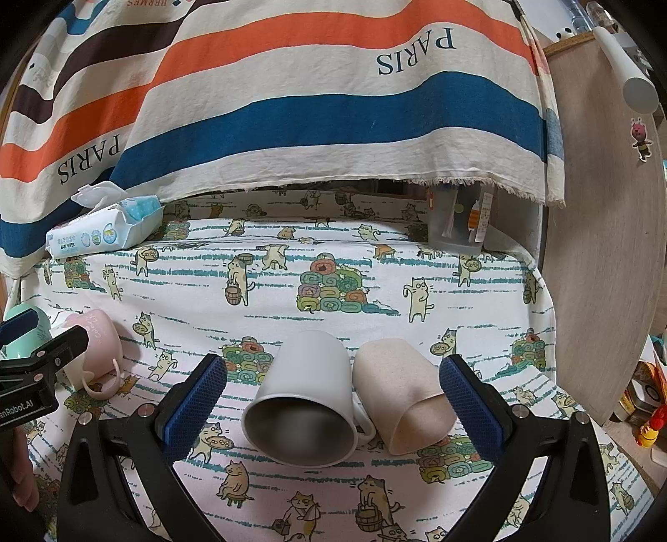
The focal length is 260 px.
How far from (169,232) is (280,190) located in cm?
19.0

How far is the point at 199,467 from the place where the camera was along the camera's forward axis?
146 millimetres

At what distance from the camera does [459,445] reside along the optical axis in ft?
0.592

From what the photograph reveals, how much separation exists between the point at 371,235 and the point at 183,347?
11.40 inches

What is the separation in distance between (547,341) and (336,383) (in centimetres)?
31.0

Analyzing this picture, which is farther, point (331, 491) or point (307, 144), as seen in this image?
point (307, 144)

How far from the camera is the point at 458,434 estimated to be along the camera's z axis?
0.194 m

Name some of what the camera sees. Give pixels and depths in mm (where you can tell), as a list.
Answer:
- wooden panel [605, 250]
- clear container [459, 225]
- white mug [307, 394]: 149 mm
- beige cup [407, 394]: 173 mm

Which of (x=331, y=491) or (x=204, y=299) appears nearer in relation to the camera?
(x=331, y=491)

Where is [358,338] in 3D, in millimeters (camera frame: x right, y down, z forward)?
(28, 63, 278)

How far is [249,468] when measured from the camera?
156mm

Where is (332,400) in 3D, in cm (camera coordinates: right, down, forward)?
(-0.1, 7.7, 15.2)

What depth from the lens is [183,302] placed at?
25.8 centimetres

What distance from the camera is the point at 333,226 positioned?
1.154ft

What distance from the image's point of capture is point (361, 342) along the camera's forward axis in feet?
0.916

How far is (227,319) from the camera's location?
0.869 ft

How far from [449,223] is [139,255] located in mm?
372

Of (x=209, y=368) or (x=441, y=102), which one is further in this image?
(x=441, y=102)
